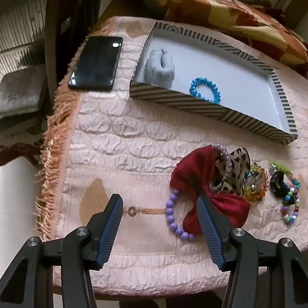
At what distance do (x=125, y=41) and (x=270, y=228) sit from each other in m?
0.439

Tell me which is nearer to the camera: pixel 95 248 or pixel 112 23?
pixel 95 248

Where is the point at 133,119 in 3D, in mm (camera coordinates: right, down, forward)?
(-29, -47, 233)

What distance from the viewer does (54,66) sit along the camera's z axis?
0.364 meters

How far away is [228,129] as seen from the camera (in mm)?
263

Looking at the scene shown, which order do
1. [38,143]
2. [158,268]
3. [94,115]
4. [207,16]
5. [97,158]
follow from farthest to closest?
[38,143] > [207,16] > [94,115] > [97,158] > [158,268]

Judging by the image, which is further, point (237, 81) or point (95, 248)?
point (237, 81)

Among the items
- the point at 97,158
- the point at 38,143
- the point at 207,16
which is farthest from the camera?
the point at 38,143

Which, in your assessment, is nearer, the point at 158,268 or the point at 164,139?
the point at 158,268

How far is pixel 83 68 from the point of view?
9.83 inches

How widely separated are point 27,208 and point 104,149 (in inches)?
39.37

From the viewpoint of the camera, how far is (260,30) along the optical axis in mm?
338

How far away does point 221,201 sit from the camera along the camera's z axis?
0.577ft

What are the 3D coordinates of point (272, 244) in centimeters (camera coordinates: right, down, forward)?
(6.1, 4.7, 6.6)

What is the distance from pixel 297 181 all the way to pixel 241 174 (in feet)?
0.635

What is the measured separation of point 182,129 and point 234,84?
0.591ft

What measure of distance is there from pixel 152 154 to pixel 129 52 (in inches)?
8.48

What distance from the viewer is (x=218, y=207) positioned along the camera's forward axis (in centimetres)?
17.3

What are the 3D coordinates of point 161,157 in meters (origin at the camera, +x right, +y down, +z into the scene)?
(0.010, 0.004, 0.224)

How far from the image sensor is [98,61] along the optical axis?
0.260 m

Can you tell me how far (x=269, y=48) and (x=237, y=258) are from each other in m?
0.607

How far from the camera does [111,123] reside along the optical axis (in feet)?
0.739

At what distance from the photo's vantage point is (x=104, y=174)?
0.198m
